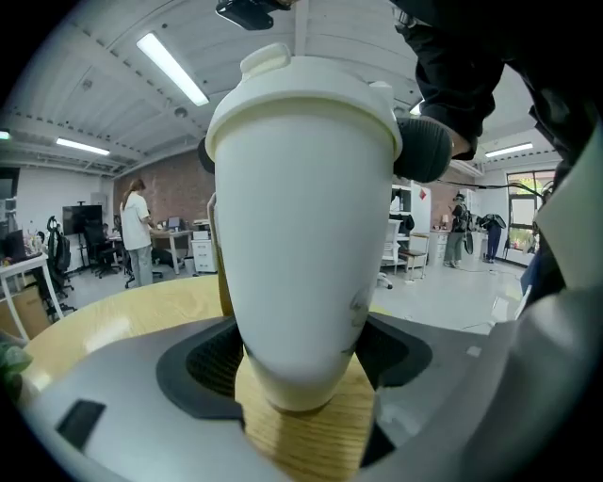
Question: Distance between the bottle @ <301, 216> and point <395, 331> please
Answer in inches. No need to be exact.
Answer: roughly 5 inches

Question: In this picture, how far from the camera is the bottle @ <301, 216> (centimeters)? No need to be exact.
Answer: Its depth is about 9 centimeters.

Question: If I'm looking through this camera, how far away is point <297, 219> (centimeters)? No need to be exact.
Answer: Close to 9 centimeters.

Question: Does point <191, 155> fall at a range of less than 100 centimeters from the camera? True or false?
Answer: False

